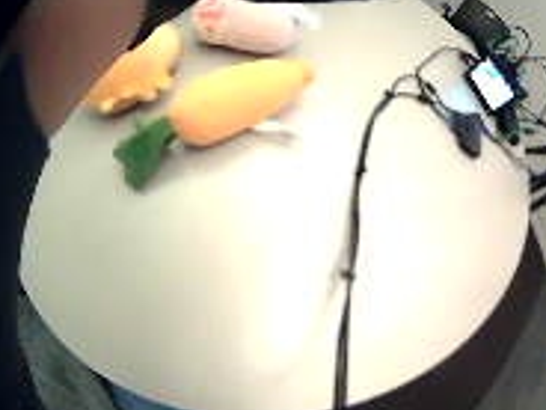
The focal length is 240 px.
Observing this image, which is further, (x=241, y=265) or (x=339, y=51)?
(x=339, y=51)

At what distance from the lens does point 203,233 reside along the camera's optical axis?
21.9 cm

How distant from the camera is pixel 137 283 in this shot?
0.196m

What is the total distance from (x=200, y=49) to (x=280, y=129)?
18.9 centimetres

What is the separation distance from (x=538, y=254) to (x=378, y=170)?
2.052 meters

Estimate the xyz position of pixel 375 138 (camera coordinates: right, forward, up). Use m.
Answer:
(0.127, 0.285, 0.088)

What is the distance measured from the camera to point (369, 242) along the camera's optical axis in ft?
0.775

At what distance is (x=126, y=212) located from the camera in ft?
0.708

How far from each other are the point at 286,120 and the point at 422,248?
0.219 meters

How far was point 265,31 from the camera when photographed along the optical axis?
0.242 m

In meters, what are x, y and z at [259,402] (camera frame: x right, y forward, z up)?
(-0.024, 0.171, -0.173)

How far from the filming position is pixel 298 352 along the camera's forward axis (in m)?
0.191

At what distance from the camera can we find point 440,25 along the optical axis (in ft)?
1.686

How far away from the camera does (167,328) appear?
0.186 meters

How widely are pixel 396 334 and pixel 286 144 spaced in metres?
0.235

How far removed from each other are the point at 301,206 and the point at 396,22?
544 mm

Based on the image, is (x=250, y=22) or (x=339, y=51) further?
(x=339, y=51)

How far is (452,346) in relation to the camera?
0.200 metres

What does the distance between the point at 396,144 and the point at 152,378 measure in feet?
1.252

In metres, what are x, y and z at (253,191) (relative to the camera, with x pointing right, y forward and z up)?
(-0.019, 0.238, 0.013)
